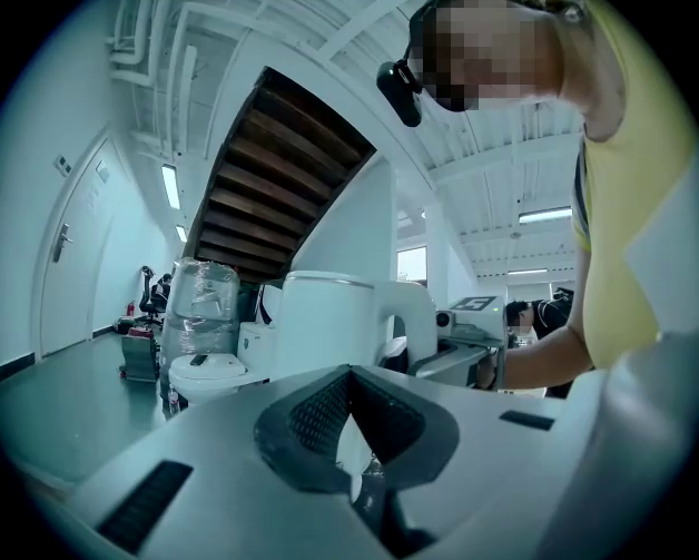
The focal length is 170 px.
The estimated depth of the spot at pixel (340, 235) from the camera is 1.780 m.
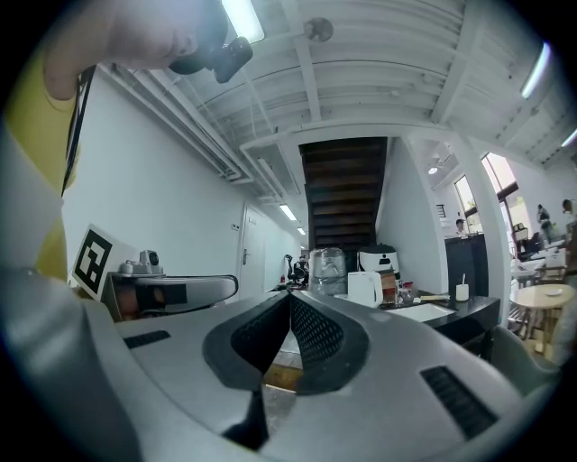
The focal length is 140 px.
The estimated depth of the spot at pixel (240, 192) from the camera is 2.598 m.
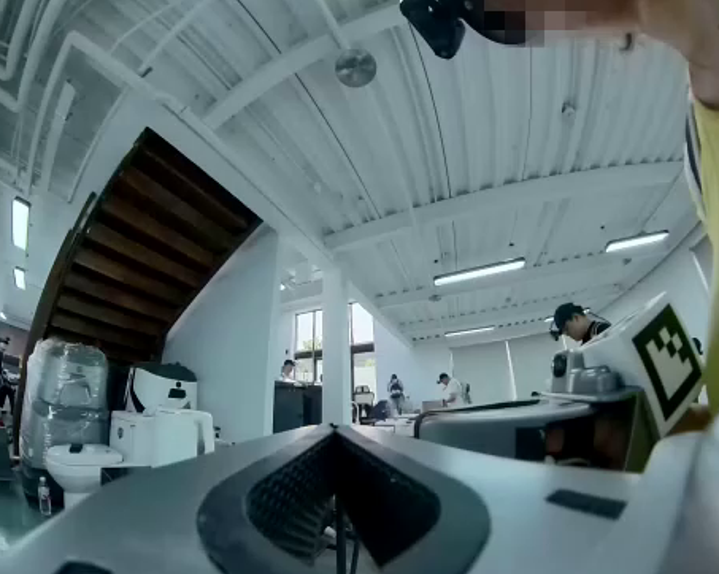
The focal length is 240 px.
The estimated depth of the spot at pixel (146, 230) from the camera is 1.512 m.
